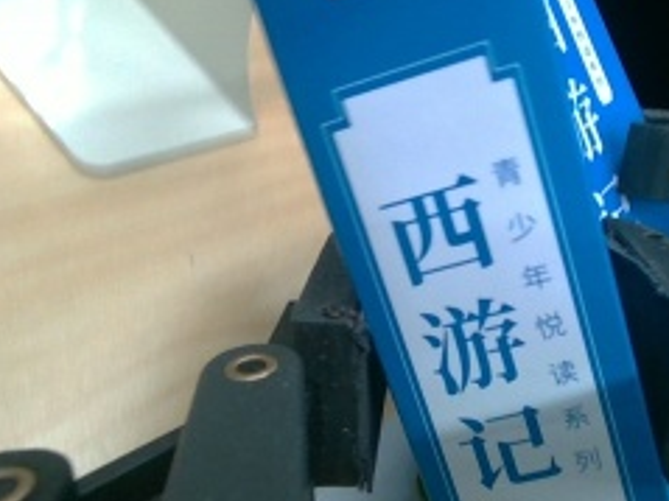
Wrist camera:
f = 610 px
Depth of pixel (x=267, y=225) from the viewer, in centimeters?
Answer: Approximately 28.0cm.
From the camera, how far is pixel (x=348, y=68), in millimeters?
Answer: Approximately 67mm.
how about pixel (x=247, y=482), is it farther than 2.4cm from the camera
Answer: Yep.
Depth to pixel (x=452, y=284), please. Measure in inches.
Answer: Approximately 2.8in.
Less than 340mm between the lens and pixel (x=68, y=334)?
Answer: Yep.
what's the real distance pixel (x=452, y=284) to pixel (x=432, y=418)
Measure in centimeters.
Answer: Approximately 1.9cm.
